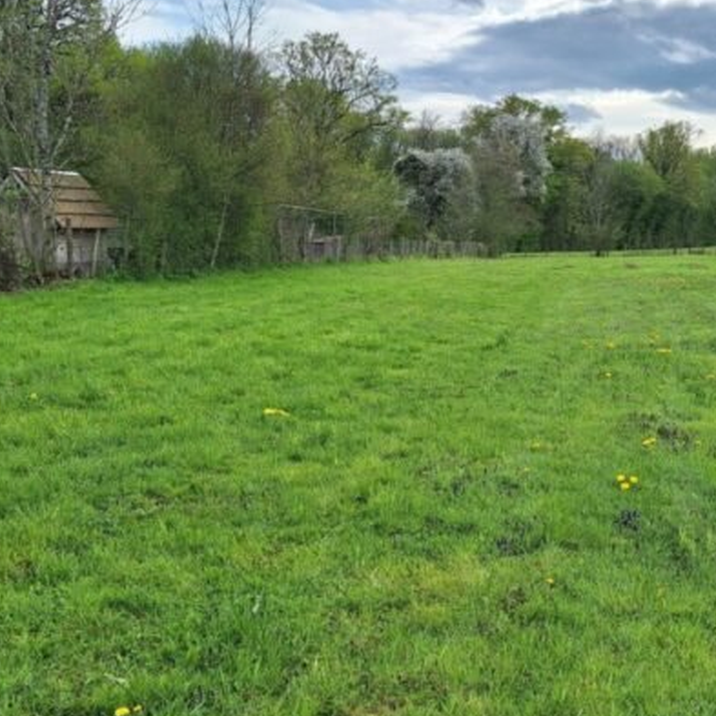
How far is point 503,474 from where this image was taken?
516 centimetres

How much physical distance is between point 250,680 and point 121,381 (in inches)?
197

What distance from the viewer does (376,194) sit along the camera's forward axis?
113 ft

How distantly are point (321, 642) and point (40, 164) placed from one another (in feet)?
53.1

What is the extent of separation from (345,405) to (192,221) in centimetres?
1455

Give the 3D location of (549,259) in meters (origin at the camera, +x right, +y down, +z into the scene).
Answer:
(10.05, -5.17, 41.26)

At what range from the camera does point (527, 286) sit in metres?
20.5

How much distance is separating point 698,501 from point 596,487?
23.8 inches

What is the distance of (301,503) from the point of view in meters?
4.67

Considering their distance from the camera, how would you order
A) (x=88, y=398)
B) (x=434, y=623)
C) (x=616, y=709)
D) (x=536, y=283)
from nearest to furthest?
1. (x=616, y=709)
2. (x=434, y=623)
3. (x=88, y=398)
4. (x=536, y=283)

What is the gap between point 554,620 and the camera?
3349 millimetres

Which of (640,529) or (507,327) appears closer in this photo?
(640,529)

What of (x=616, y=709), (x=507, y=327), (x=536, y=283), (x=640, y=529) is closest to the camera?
(x=616, y=709)

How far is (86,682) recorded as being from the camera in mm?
2967

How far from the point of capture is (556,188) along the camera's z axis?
214ft

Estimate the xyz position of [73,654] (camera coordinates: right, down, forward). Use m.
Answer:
(-1.06, 1.11, 3.14)

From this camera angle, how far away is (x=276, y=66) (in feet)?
79.7

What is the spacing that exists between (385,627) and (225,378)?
4865mm

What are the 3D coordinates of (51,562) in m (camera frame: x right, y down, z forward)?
(-1.41, 0.94, 3.87)

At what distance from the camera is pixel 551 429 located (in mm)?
6293

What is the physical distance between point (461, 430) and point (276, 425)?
57.2 inches

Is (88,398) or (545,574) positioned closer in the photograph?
(545,574)
